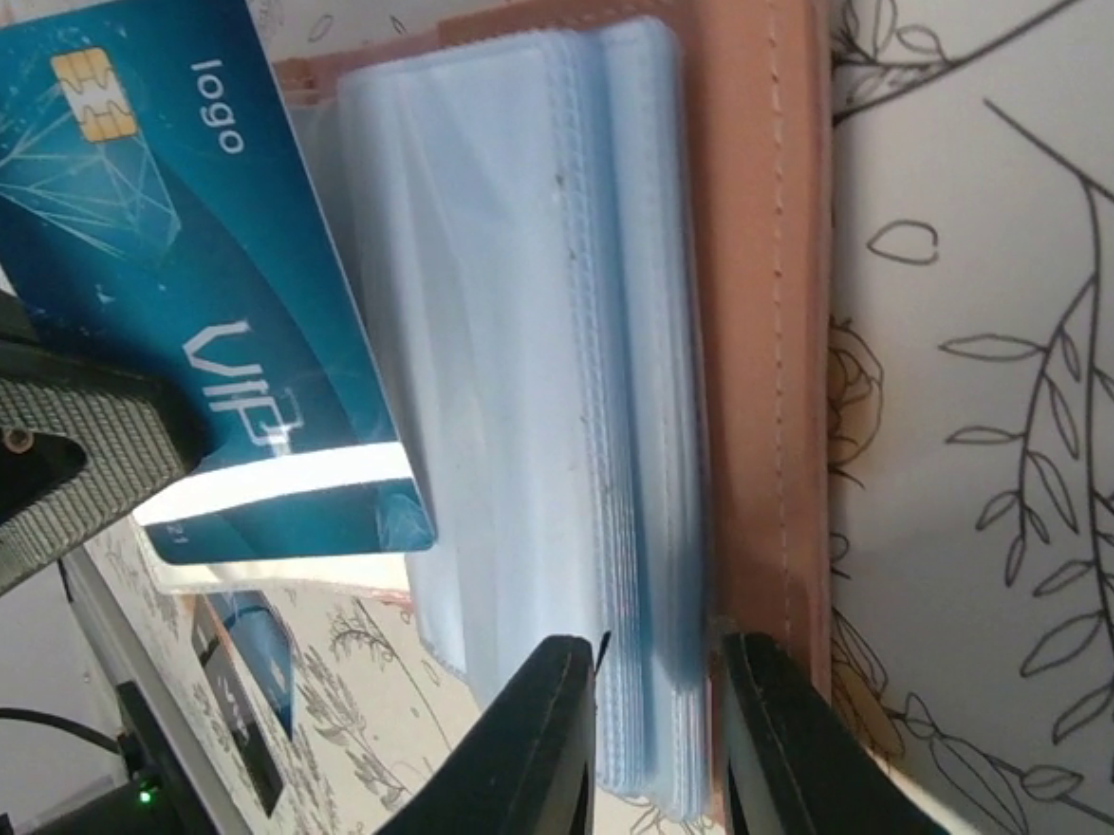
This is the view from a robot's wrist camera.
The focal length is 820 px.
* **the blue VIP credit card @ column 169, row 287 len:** 8.5 centimeters.
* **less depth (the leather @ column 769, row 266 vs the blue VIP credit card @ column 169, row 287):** The leather.
